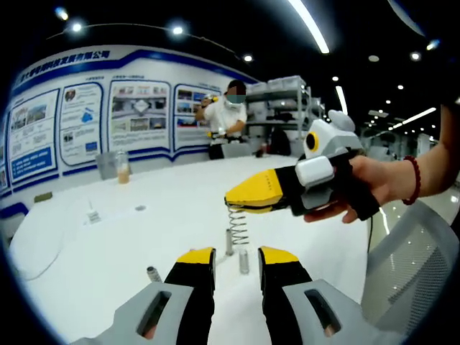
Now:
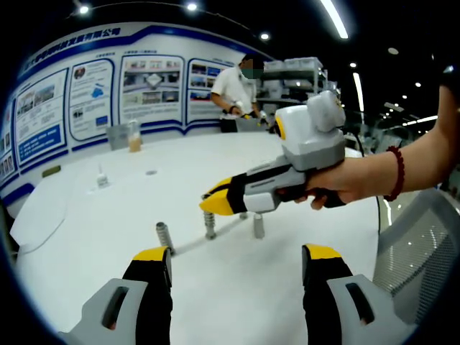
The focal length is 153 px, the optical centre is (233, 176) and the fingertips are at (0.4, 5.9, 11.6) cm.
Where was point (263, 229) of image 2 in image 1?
[248, 265]
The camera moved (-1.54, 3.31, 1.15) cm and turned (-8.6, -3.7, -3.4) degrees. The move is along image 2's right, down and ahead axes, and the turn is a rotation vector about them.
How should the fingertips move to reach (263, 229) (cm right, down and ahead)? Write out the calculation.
Same point in image 1: (248, 265)
Lens distortion: noticeable, but triangulation still works here
Without the rotation = (248, 265) rotated by (8.6, 3.7, 3.4) degrees = (252, 238)
Parallax in x = 252 - 263 = -11 px
Pixels from centre = 252 - 233 = 19 px
Depth = (focal length * move right - pixels from centre * move ahead) / parallax = (153 * (-1.54) - 19 * 1.15) / (-11) = (-235.62 - 21.85) / (-11) = -257.47 / (-11) = 23.4 cm
Right of the camera ~ 4.9 cm
Down from the camera ~ 8.8 cm
From the fingertips = (right, down, depth) - fingertips = (4.9, 8.8, 23.4) - (0.4, 5.9, 11.6) = (4.5, 2.9, 11.8) cm
Between the fingers? no
